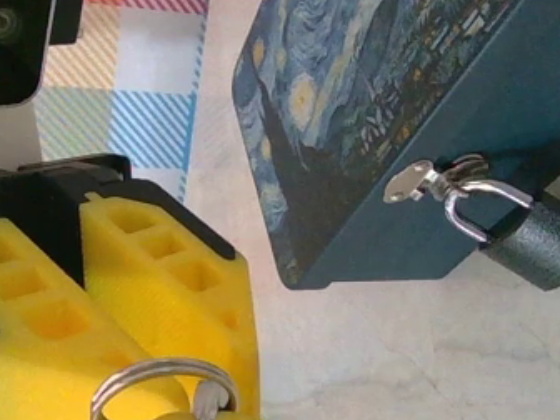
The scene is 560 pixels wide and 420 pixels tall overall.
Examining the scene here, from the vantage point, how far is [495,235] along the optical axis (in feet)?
0.776

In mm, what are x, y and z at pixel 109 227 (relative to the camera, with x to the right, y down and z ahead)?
(-38, 4, 144)

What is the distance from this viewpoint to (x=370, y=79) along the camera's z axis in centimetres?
22.1

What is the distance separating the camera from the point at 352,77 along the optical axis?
232mm

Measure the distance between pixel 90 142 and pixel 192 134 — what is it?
0.394 feet

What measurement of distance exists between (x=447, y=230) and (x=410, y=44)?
0.283 feet

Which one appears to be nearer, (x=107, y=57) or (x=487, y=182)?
(x=487, y=182)

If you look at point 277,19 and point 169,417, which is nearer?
point 169,417

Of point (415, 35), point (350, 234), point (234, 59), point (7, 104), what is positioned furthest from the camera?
point (234, 59)

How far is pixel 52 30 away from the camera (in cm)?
16.0

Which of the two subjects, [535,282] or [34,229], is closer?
[34,229]

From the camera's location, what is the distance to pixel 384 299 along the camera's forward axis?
1.146ft

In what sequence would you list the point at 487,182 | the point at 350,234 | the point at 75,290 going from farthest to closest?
the point at 350,234 → the point at 487,182 → the point at 75,290

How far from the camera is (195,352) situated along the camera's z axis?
0.128 m

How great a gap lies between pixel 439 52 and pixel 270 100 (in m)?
0.117

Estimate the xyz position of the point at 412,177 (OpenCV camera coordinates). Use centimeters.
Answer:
(4.2, -1.1, 21.9)

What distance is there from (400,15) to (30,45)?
113mm

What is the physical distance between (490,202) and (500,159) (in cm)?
1.5

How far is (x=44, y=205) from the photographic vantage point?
0.163m

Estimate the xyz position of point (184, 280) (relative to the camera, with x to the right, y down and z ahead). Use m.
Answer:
(-0.021, 0.015, 0.139)

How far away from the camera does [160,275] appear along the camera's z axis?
5.30 inches

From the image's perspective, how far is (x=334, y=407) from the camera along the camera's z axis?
1.296 feet

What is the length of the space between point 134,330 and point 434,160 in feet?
0.383
